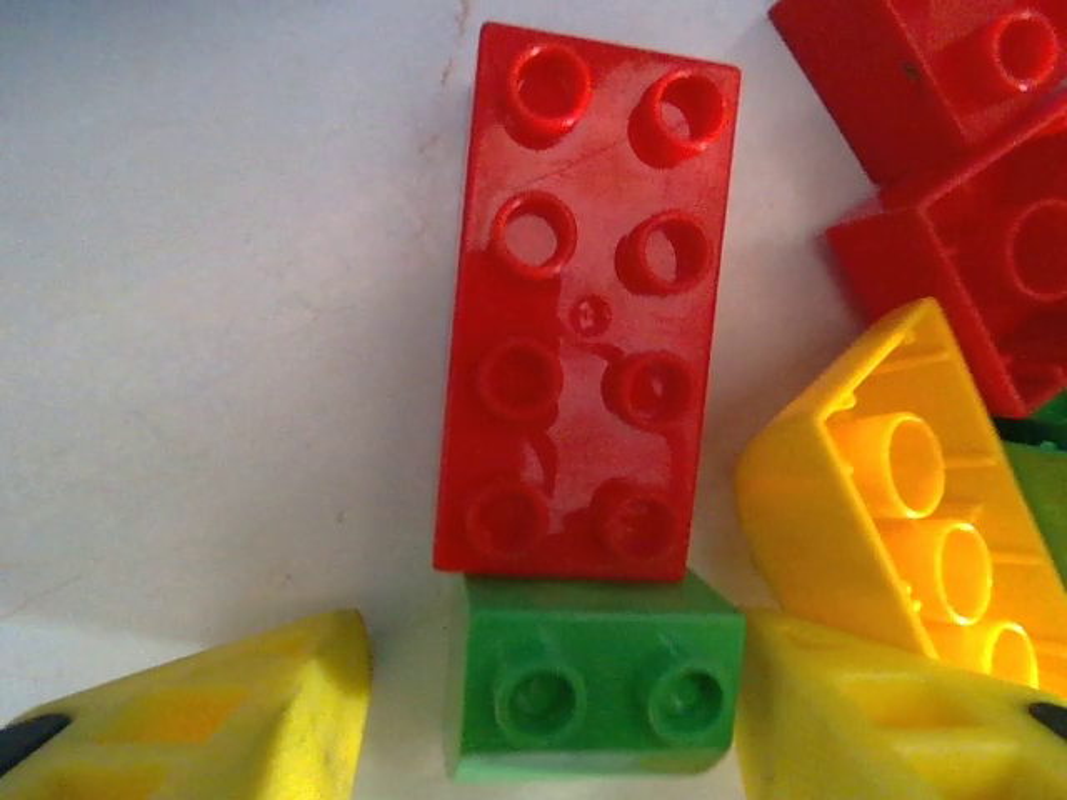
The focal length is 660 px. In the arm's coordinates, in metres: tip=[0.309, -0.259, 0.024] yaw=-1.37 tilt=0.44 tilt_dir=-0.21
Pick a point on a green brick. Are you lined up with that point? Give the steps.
Green brick: at (596, 680)
Going straight down, the gripper lands at: (545, 643)
Gap right in the image ~ 0.001 m
Gap up in the image ~ 0.005 m (as if seen from straight overhead; perspective puts the point's pixel below the landing spot)
Image right, in the arm's axes = (cos(yaw), sin(yaw)) = (cos(-1.37), sin(-1.37)) = (0.199, -0.980)
Image up, in the arm's axes = (-sin(yaw), cos(yaw)) = (0.980, 0.199)
Move = gap right * image right + gap up * image up = 0.001 * (0.199, -0.980) + 0.005 * (0.980, 0.199) = (0.005, 0.000) m
New position = tip + move = (0.309, -0.259) + (0.005, 0.000) = (0.314, -0.259) m
Distance to move = sqrt(0.005**2 + 0.000**2) = 0.005 m
Lined up (within 0.02 m)? 0.005 < 0.02, so yes
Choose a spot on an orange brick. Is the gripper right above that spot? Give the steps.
Orange brick: at (909, 484)
Going straight down, the gripper lands at: (545, 643)
Gap right in the image ~ 0.045 m
Gap up in the image ~ 0.024 m
Image right, in the arm's axes = (cos(yaw), sin(yaw)) = (cos(-1.37), sin(-1.37)) = (0.199, -0.980)
Image up, in the arm's axes = (-sin(yaw), cos(yaw)) = (0.980, 0.199)
Move = gap right * image right + gap up * image up = 0.045 * (0.199, -0.980) + 0.024 * (0.980, 0.199) = (0.032, -0.039) m
New position = tip + move = (0.309, -0.259) + (0.032, -0.039) = (0.341, -0.298) m
Distance to move = sqrt(0.032**2 + (-0.039)**2) = 0.050 m
Lined up (within 0.02 m)? 0.050 >= 0.02, so no
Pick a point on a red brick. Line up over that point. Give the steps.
Red brick: at (584, 300)
Going straight down, the gripper lands at: (545, 643)
Gap right in the image ~ 0.002 m
Gap up in the image ~ 0.046 m
Image right, in the arm's axes = (cos(yaw), sin(yaw)) = (cos(-1.37), sin(-1.37)) = (0.199, -0.980)
Image up, in the arm's axes = (-sin(yaw), cos(yaw)) = (0.980, 0.199)
Move = gap right * image right + gap up * image up = 0.002 * (0.199, -0.980) + 0.046 * (0.980, 0.199) = (0.045, 0.007) m
New position = tip + move = (0.309, -0.259) + (0.045, 0.007) = (0.354, -0.252) m
Distance to move = sqrt(0.045**2 + 0.007**2) = 0.046 m
Lined up to begin with (within 0.02 m)? 0.046 >= 0.02, so no
